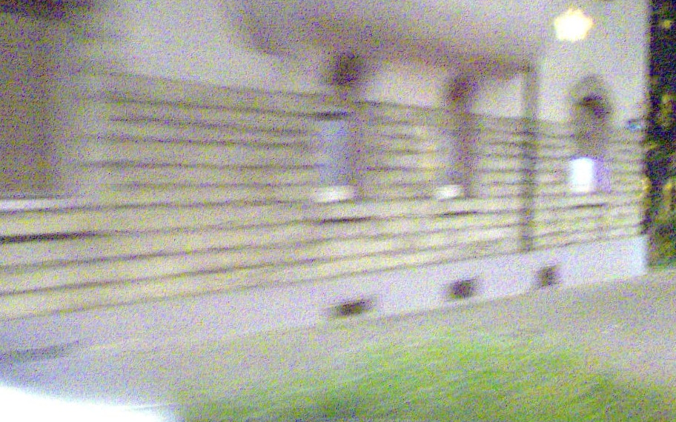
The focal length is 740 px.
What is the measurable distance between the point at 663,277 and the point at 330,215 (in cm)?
893

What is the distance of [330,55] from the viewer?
26.8 feet

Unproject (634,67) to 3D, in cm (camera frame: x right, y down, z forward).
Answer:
(545, -260, 1500)

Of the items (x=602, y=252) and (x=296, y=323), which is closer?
(x=296, y=323)

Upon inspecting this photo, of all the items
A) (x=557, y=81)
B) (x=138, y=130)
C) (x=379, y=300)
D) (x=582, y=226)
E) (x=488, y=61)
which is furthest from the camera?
(x=582, y=226)

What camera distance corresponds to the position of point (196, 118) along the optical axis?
6.89 meters

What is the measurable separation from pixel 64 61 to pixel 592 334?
20.4ft

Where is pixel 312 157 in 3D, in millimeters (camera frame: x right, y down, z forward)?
(-297, -568, 8128)

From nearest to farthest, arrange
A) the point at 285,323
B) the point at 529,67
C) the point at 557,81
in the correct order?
1. the point at 285,323
2. the point at 529,67
3. the point at 557,81

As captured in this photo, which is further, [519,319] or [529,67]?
[529,67]

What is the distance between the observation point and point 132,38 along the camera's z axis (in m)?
6.32

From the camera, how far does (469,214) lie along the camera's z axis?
35.3ft

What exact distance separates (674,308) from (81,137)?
8.51 metres

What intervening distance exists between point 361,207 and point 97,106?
3695mm

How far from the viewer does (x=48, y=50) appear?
5909 millimetres

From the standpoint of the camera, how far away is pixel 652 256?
59.2 ft

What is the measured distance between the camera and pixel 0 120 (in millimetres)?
5620

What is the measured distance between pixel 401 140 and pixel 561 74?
4.55m

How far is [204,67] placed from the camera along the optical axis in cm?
696

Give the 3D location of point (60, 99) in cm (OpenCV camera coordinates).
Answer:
(-237, -92, 601)

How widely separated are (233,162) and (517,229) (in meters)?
5.93

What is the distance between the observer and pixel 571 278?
13479mm

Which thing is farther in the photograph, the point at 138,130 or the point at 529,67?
the point at 529,67
